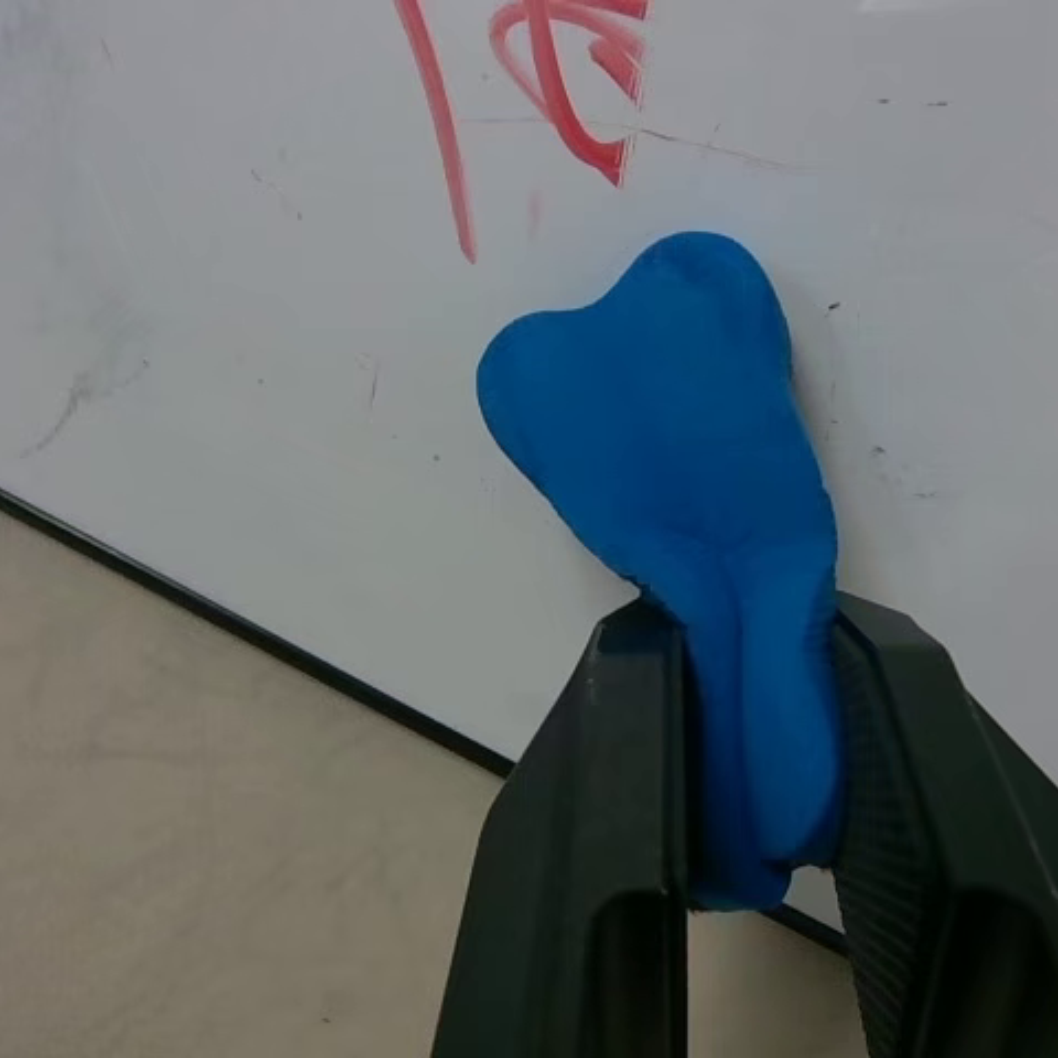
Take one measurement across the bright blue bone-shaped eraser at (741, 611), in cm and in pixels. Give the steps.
Real size ≈ 6.1 cm
Opposite edges: (603, 297), (836, 825)
Size in pixels = √((836 - 603)² + (825 - 297)²) = 577 px
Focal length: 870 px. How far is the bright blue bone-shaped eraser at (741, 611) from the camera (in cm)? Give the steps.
Distance from the camera = focal length · real size / size in pixels = 870 · 6.1 / 577 = 9.2 cm
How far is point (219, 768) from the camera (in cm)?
14.1
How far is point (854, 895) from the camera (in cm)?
7.4
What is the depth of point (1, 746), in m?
0.135
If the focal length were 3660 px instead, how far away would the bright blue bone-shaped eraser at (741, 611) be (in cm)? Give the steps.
Distance from the camera = focal length · real size / size in pixels = 3660 · 6.1 / 577 = 38.7 cm
